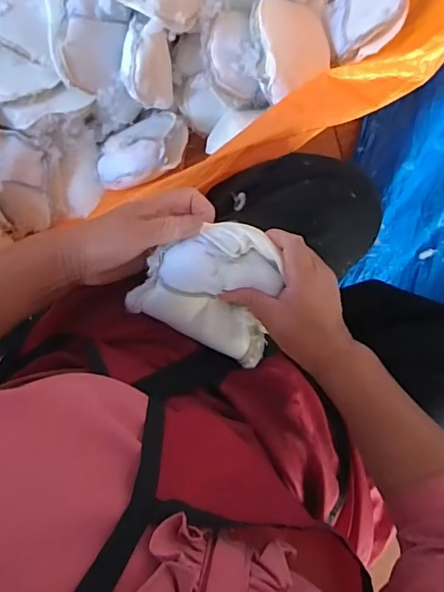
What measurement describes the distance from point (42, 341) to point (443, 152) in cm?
80.3

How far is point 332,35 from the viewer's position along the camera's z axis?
82.8 centimetres

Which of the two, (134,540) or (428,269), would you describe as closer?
(134,540)

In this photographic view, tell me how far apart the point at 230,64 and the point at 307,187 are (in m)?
0.365

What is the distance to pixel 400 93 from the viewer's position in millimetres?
710

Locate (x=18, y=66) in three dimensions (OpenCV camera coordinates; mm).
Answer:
(-317, -358, 758)

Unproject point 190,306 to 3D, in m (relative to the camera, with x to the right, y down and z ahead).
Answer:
(-0.028, 0.009, 0.437)

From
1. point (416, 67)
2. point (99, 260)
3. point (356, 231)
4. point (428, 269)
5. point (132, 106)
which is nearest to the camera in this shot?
point (99, 260)

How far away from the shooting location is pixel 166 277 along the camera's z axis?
420mm

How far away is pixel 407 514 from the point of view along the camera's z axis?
1.360 feet

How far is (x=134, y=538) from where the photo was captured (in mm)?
241

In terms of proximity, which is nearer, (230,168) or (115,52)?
(230,168)

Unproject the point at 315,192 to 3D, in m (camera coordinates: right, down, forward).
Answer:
(0.096, -0.106, 0.504)

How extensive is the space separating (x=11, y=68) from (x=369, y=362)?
27.34 inches

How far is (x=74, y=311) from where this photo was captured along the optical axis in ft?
1.619

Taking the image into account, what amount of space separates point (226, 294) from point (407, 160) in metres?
0.560

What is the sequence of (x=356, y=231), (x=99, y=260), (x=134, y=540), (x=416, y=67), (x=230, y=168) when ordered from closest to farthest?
1. (x=134, y=540)
2. (x=99, y=260)
3. (x=356, y=231)
4. (x=230, y=168)
5. (x=416, y=67)

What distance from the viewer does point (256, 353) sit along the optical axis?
47.0 centimetres

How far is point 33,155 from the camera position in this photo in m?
0.778

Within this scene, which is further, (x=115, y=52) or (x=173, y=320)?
(x=115, y=52)

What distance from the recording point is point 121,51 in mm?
740

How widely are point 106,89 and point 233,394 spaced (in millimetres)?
554

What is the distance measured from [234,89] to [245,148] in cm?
22.1
